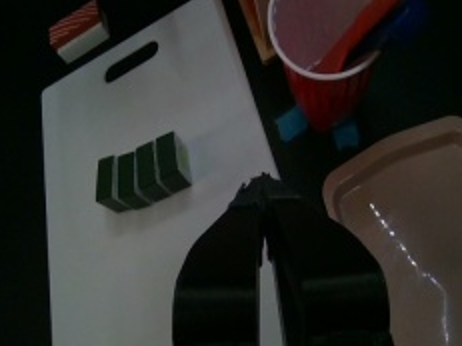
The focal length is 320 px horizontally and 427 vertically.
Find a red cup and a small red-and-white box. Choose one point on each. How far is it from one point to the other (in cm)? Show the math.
Red cup: at (335, 19), depth ≈ 31.7 cm
Small red-and-white box: at (79, 31), depth ≈ 44.1 cm
Difference across the image ≈ 32.7 cm
Depth difference = 44.1 - 31.7 = 12.4 cm
Total distance = √(difference across the image² + depth difference²) = √(32.7² + 12.4²) = 35.0 cm
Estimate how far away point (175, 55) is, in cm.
42.2
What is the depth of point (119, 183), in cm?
33.2
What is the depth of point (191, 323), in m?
0.071
